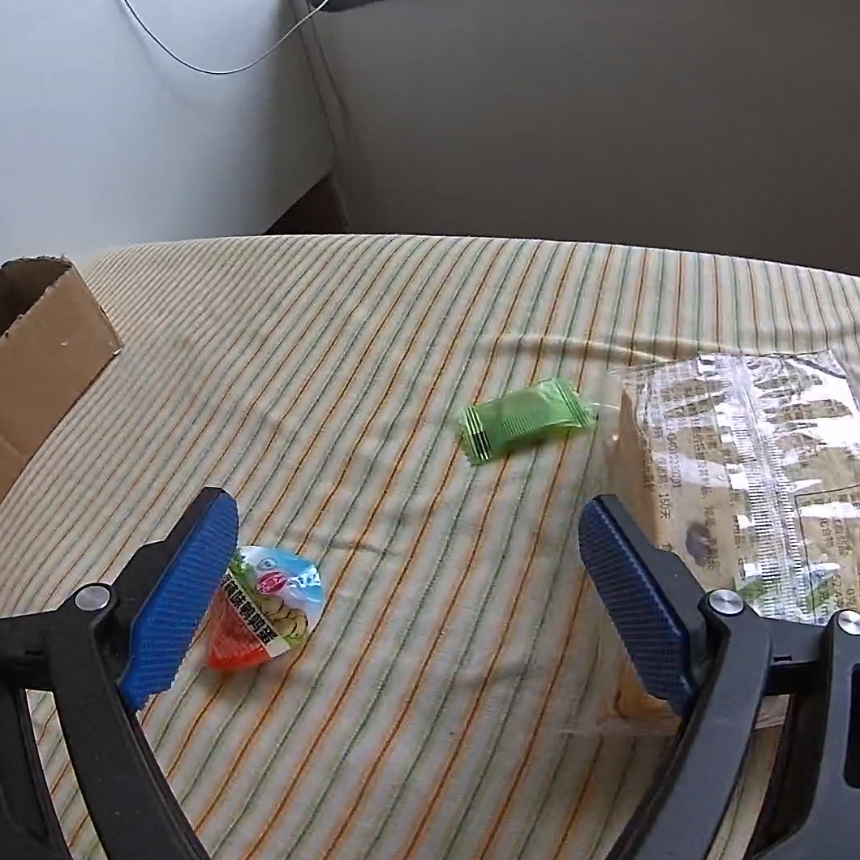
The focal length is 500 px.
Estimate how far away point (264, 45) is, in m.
0.56
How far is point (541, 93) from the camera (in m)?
0.55
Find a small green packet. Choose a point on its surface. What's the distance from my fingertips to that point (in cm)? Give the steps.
Where the fingertips would meet: pixel (407, 501), depth ≈ 12.9 cm
Small green packet: pixel (548, 409), depth ≈ 17.6 cm
Forward = object depth - fingertip depth = 17.6 - 12.9 = 4.7 cm
Right of the fingertips ≈ 5.1 cm
Down from the fingertips ≈ -2.0 cm
Straight-line distance = √(forward² + right² + down²) = √(4.7² + 5.1² + (-2.0)²) = 7.2 cm
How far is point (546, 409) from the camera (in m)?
0.18
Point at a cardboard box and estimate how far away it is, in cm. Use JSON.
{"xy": [6, 365], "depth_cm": 20.1}
